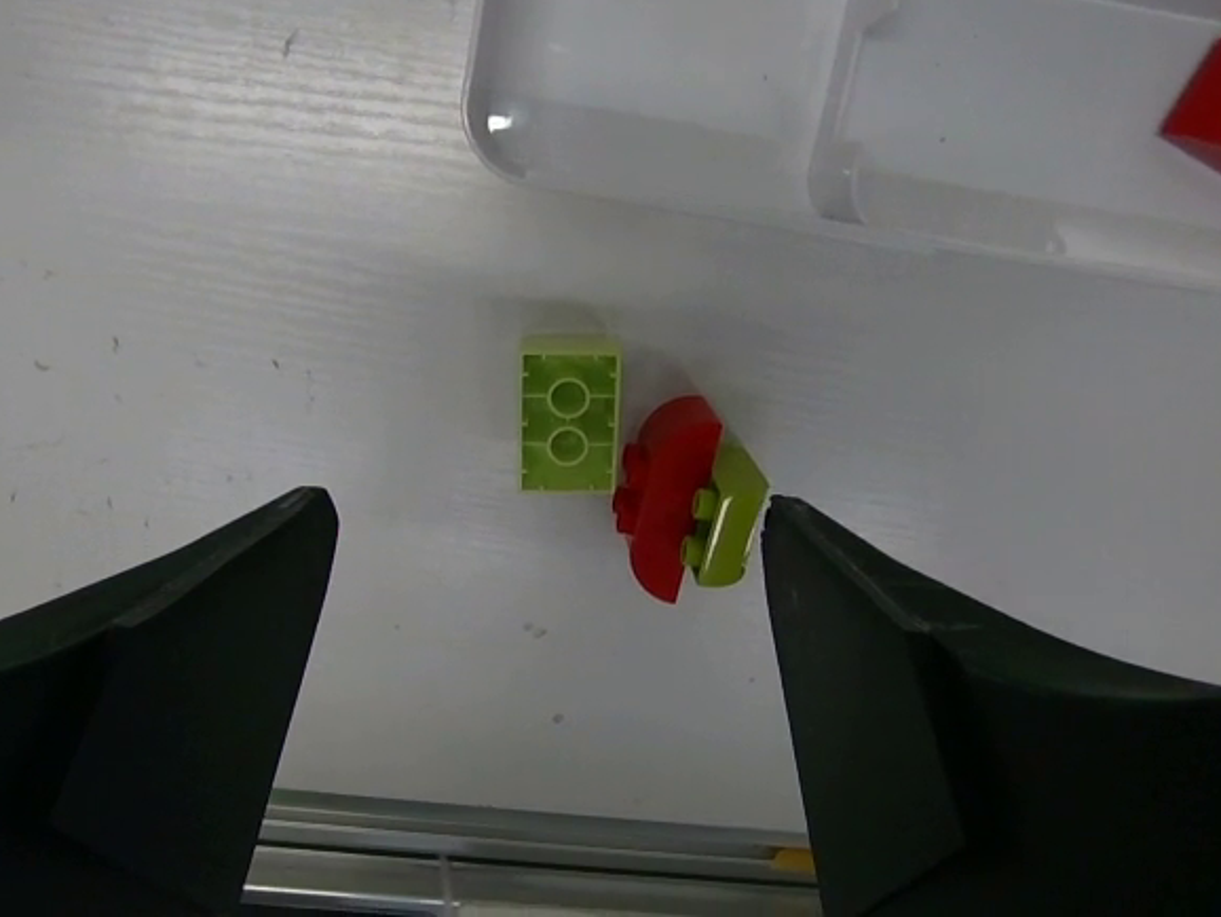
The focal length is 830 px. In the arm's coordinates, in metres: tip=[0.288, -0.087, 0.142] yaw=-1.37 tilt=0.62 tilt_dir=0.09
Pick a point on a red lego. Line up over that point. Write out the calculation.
Red lego: pixel (668, 463)
Going straight down, the gripper lands at: (528, 376)
Offset right in the image ≈ 0.043 m
Offset up in the image ≈ -0.026 m
Image right, in the arm's axes = (cos(yaw), sin(yaw)) = (cos(-1.37), sin(-1.37)) = (0.199, -0.980)
Image up, in the arm's axes = (-sin(yaw), cos(yaw)) = (0.980, 0.199)
Move = offset right × image right + offset up × image up = 0.043 × (0.199, -0.980) + (-0.026) × (0.980, 0.199) = (-0.017, -0.047) m
Goal = tip + move = (0.288, -0.087) + (-0.017, -0.047) = (0.271, -0.134) m
Distance to move = √((-0.017)² + (-0.047)²) = 0.050 m
Already lined up (within 0.02 m)? 0.050 ≥ 0.02, so no
